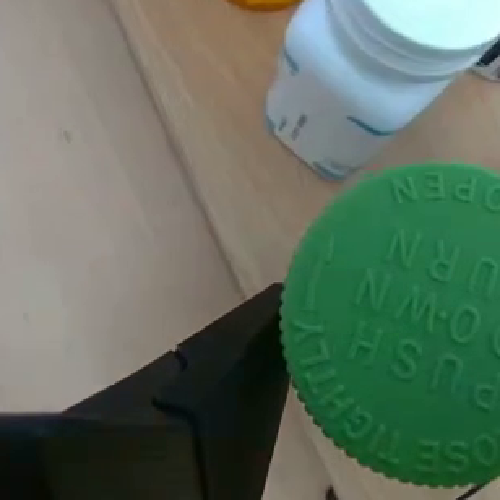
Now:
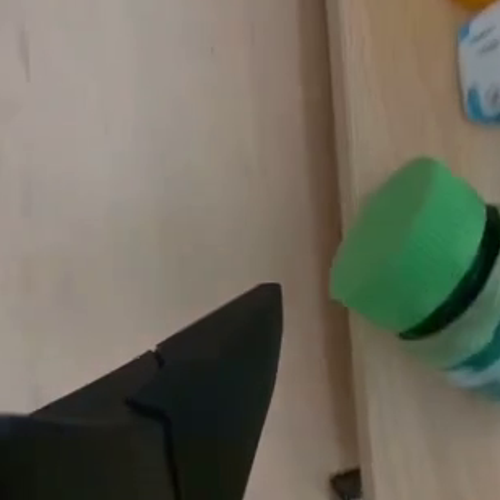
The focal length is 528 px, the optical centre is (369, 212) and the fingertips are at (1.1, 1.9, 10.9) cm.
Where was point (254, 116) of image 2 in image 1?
[131, 185]
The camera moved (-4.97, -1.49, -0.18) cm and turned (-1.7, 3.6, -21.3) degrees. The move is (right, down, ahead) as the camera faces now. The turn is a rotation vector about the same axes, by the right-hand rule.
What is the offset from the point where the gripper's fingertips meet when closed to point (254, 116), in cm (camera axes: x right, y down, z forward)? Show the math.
In image 1: (131, 185)
Lens distortion: small
Without the rotation = (131, 185) rotated by (1.7, -3.6, 21.3) degrees = (120, 75)
Shift in x = 120 - 254 = -134 px
Pixels from centre = 120 - 369 = -249 px
Depth = (focal length × move right - pixels from centre × move ahead) / shift = (528 × (-4.97) - (-249) × (-0.18)) / (-134) = (-2624.16 - 44.82) / (-134) = -2668.98 / (-134) = 19.9 cm
Right of the camera = (x - centre x) × depth / focal length = (254 - 369) × 19.9 / 528 = -4.3 cm
Down from the camera = (y - centre y) × depth / focal length = (116 - 212) × 19.9 / 528 = -3.6 cm
Offset = (right, down, depth) - fingertips = (-4.3, -3.6, 19.9) - (1.1, 1.9, 10.9) = (-5.4, -5.5, 9.0) cm
Between the fingers? no
